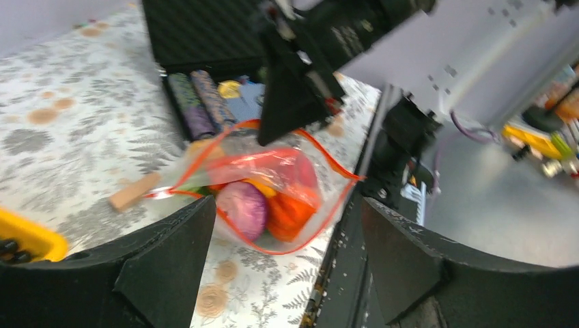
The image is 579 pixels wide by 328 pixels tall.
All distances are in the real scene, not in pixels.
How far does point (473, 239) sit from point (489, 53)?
1.012 feet

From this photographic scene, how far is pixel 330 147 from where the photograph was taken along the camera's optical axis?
1.938ft

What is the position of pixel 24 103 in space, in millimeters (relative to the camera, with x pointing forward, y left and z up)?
(501, 460, 110)

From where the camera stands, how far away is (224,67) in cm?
62.9

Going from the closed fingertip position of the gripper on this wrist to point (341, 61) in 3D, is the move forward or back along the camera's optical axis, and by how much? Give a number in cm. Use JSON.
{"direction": "forward", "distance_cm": 9.1}

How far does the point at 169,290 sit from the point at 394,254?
76mm

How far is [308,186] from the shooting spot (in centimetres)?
39.4

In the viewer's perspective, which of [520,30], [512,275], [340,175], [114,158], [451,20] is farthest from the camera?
[451,20]

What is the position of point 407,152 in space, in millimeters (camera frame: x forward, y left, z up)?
(498, -198, 26)

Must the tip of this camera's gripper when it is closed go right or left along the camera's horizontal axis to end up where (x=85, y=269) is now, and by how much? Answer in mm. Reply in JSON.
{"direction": "left", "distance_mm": 38}

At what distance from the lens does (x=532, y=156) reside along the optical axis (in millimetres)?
705

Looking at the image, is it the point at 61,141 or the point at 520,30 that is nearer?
the point at 520,30

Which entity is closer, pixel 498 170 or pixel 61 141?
pixel 61 141

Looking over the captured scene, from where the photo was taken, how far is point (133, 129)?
1.688ft

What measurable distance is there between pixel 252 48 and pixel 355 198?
1.338ft

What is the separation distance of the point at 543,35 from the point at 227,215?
29.53 inches

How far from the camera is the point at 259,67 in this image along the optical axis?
666 millimetres

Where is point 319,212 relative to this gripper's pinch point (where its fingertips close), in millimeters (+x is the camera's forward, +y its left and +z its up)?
(335, -49, -55)

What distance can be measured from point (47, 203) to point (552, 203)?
91.8 centimetres

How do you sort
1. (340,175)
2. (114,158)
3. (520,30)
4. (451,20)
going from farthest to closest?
1. (451,20)
2. (340,175)
3. (114,158)
4. (520,30)

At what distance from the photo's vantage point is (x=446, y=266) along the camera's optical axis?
6.9cm

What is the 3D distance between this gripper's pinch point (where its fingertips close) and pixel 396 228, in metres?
0.062

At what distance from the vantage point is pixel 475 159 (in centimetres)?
66.3

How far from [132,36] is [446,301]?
826mm

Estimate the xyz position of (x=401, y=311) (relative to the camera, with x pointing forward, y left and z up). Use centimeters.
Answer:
(9.5, -3.6, -4.7)

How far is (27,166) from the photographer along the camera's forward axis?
0.428 meters

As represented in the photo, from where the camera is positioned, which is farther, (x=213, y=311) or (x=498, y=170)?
(x=498, y=170)
